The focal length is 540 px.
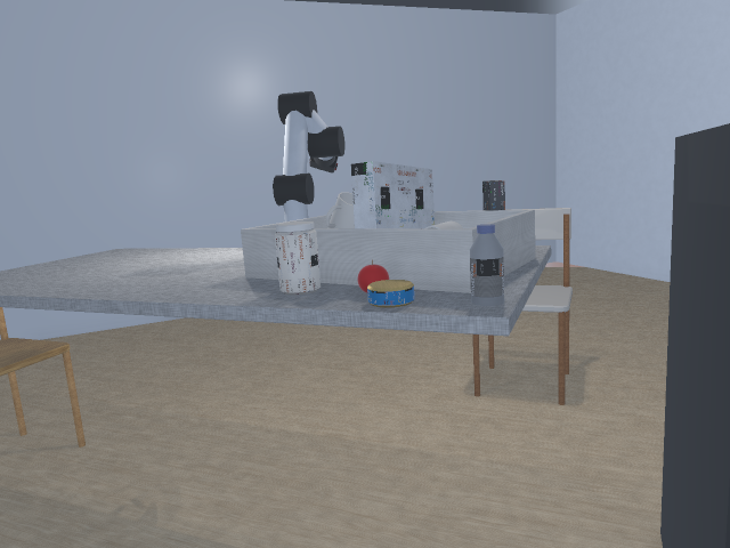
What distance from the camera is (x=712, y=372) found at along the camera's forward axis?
0.885 meters

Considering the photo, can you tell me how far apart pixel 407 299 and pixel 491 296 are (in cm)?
14.4

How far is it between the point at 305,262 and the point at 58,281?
32.00 inches

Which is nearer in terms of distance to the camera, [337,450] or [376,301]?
[376,301]

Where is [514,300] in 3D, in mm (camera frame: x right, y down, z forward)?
(262, 47, 950)

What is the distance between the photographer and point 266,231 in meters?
1.284

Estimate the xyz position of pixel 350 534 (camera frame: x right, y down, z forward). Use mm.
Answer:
(-44, 798, 1667)

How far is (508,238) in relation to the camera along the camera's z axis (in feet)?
3.846

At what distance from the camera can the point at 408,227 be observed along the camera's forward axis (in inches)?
52.04

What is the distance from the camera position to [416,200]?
1.356m

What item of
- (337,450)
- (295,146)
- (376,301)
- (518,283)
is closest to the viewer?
(376,301)

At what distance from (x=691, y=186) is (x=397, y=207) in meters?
0.615

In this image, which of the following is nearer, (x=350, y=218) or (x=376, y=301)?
(x=376, y=301)

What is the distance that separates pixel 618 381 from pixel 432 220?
1755 mm

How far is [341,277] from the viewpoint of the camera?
1.189 metres

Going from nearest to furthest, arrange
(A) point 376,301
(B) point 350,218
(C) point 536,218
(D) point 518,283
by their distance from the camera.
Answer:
(A) point 376,301, (D) point 518,283, (B) point 350,218, (C) point 536,218

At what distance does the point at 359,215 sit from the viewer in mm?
1219

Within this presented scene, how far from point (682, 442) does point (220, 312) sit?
102.7cm

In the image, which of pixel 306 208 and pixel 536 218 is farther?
pixel 536 218

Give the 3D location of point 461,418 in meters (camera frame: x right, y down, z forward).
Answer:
(0.422, 0.632, 2.385)

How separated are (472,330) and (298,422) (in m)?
1.742

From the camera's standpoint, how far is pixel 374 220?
119.9cm

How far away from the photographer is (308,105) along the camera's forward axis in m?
1.656
